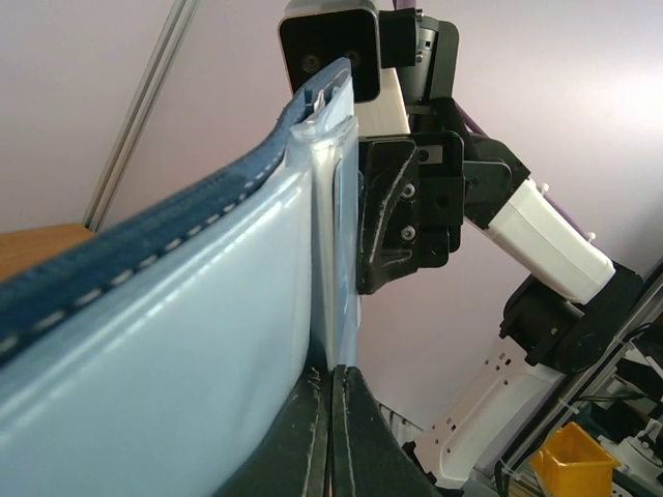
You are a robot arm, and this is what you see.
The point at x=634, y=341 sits 697 mm from the camera.
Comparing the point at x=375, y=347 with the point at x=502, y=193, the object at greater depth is the point at x=375, y=347.
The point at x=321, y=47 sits 172 mm from the camera.
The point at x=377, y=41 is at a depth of 171 mm.
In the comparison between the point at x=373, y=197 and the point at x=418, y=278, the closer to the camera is the point at x=373, y=197.
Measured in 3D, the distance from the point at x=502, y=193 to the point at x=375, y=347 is 598 mm.
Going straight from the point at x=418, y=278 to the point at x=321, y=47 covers 663 mm.
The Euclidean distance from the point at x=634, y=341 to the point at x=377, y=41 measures 775 mm.
